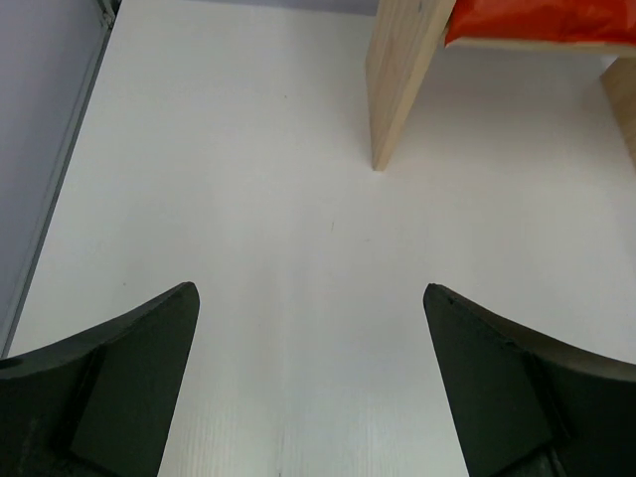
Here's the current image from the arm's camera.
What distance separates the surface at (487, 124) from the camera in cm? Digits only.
56.0
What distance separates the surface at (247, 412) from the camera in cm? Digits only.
38.8
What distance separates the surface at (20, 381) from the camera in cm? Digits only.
5.9
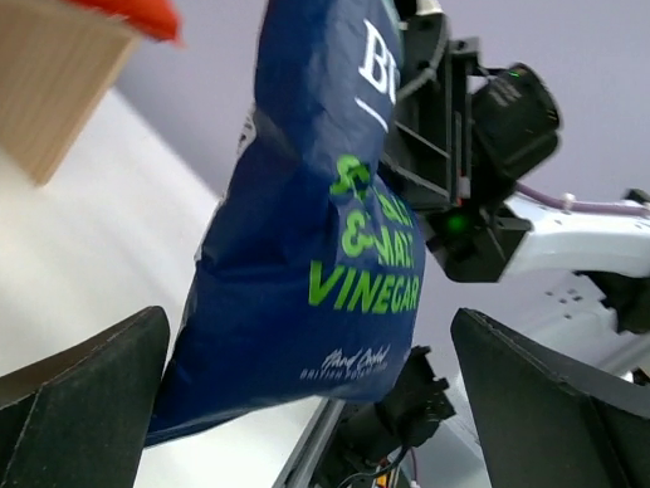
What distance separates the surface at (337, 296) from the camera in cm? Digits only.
13.9
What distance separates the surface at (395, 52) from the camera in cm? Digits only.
16.4
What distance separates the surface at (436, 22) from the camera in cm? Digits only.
25.8
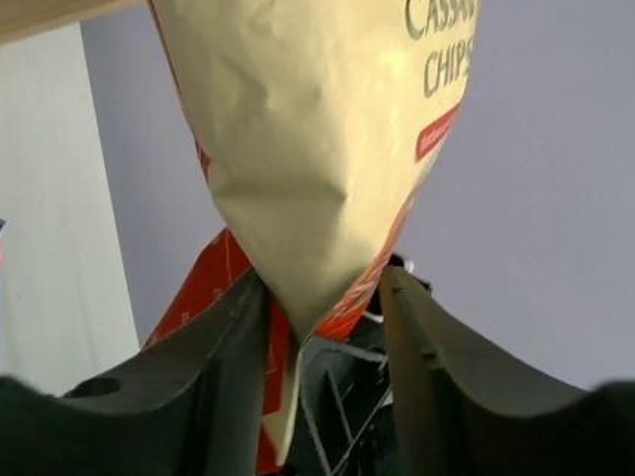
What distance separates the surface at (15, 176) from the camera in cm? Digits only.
61.4
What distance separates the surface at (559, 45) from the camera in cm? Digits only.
83.3
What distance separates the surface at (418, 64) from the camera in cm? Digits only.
12.3
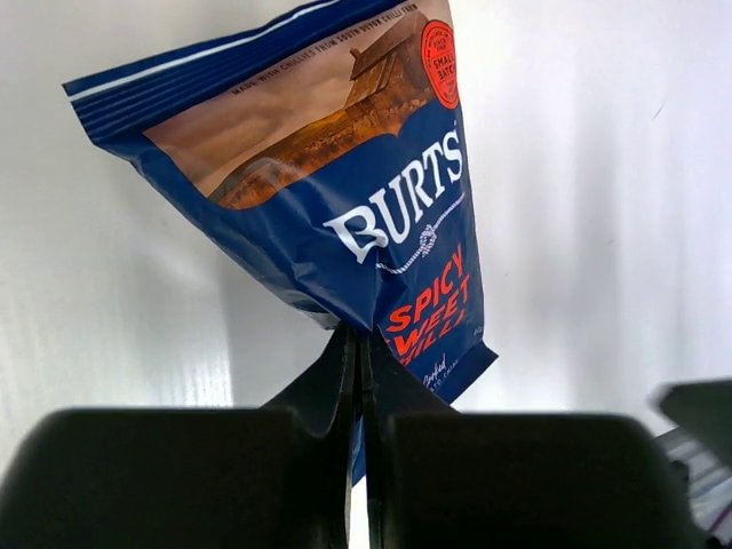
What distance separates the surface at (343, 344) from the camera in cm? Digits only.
12.1
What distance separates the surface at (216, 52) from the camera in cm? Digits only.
10.4
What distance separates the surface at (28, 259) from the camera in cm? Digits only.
18.2
